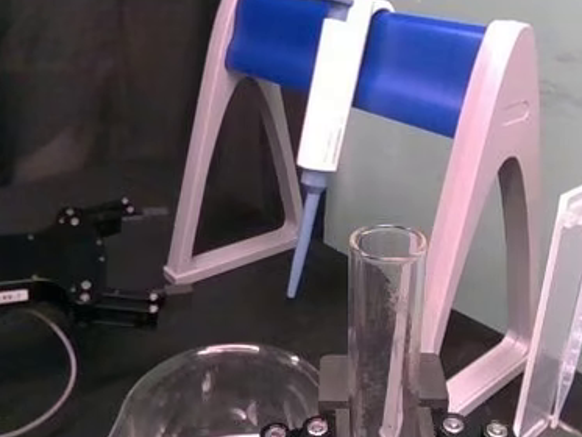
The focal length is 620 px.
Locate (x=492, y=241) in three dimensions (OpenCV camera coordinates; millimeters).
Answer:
(299, 33, 898)

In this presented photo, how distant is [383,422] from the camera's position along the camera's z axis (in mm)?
147

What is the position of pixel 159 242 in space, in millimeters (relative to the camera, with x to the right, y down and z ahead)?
(-140, 25, 678)

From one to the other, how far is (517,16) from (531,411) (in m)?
0.524

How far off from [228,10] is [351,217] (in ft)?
2.083

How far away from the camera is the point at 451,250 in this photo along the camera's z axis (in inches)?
14.32

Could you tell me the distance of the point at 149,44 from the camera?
2.785 feet

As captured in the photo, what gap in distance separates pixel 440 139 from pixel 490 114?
0.587 m

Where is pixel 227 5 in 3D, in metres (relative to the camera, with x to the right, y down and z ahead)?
(-0.056, -0.188, 0.535)

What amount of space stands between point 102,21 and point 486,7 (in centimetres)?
50.1

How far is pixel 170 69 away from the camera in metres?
0.879

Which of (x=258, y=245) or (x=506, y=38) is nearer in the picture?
(x=506, y=38)

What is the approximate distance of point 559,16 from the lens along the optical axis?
0.702 meters

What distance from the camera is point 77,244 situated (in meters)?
0.426

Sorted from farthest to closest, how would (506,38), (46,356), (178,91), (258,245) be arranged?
(178,91) → (258,245) → (46,356) → (506,38)

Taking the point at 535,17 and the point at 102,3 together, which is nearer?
the point at 535,17

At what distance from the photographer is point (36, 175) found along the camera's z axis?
2.750ft

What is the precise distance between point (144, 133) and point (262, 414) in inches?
25.47

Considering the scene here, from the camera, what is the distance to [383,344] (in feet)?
0.463

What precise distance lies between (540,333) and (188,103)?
669 millimetres

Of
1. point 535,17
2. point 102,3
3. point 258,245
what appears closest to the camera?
point 258,245

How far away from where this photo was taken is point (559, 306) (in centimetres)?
36.2

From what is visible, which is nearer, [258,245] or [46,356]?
[46,356]
